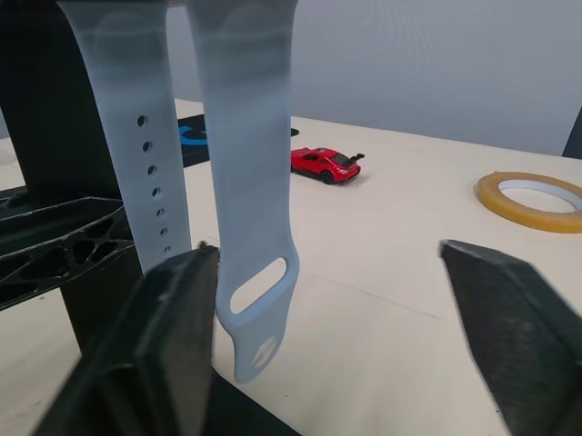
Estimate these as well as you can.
What distance is there between the spot at (479, 339) and the spot at (5, 257), in centimetres? Tell me briefly. Answer: ~11.4 centimeters
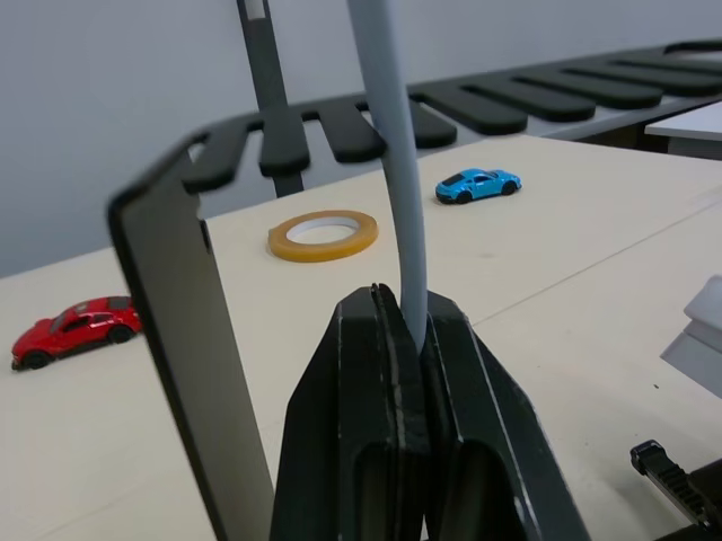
What distance is there between the spot at (320, 216) and the spot at (513, 104), in centimetres? Tell me briefly. Answer: ~44.9 centimeters
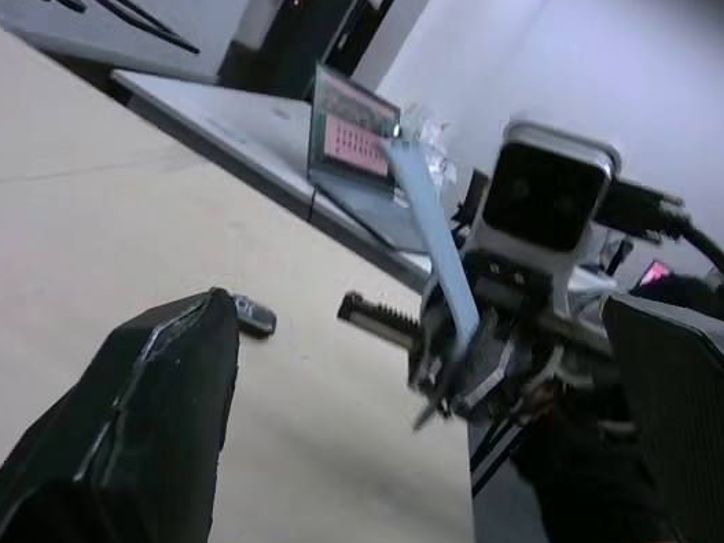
What distance is there between the spot at (660, 195) and the spot at (301, 338), in centimetres? Tell me briefly. Answer: ~29.3 centimeters
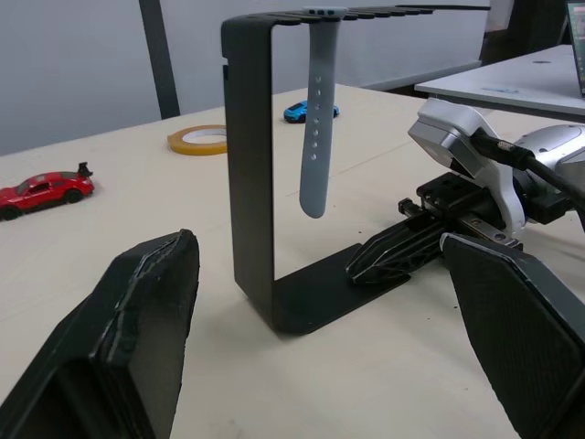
What distance is there between the spot at (523, 275) and the spot at (150, 262), in centimetres? Tell me briefly. Answer: ~7.3 centimeters
